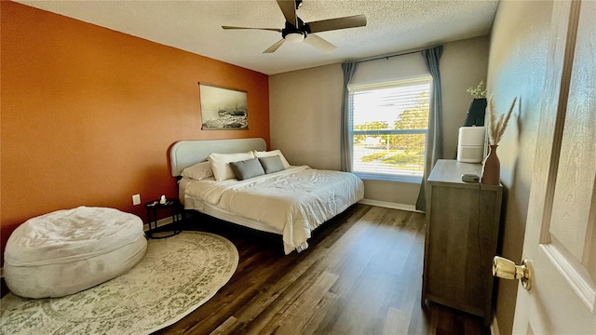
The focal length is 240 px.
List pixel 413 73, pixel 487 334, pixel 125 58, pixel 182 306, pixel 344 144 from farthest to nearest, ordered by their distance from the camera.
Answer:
pixel 344 144 → pixel 413 73 → pixel 125 58 → pixel 182 306 → pixel 487 334

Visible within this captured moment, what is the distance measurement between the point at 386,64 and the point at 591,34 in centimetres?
380

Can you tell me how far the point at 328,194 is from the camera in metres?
2.94

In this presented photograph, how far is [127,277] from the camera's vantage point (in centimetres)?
211

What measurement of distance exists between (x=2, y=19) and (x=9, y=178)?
4.62 feet

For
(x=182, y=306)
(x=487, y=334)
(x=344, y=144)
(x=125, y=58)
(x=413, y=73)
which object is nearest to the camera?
(x=487, y=334)

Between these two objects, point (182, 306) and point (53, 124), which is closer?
point (182, 306)

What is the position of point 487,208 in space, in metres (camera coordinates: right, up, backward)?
(1.17, -0.26, -1.48)

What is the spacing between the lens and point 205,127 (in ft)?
12.7

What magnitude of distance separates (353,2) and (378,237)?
8.36 ft

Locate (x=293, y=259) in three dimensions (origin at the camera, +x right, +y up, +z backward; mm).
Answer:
(-43, -934, -2439)

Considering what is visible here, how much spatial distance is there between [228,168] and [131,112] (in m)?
1.38

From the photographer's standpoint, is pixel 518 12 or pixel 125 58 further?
pixel 125 58

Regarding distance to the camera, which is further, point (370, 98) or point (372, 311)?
point (370, 98)

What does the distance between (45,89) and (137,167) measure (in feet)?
3.77

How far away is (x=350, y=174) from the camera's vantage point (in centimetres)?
387

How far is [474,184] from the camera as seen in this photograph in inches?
58.7

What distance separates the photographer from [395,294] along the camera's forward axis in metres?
1.88

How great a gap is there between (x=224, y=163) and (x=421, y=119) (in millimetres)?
3022

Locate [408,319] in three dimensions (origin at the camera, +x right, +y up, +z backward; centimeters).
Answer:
(75, -104, -163)

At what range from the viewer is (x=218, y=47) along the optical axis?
3.43 m

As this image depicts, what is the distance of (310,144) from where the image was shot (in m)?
4.73

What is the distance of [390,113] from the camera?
12.8 feet
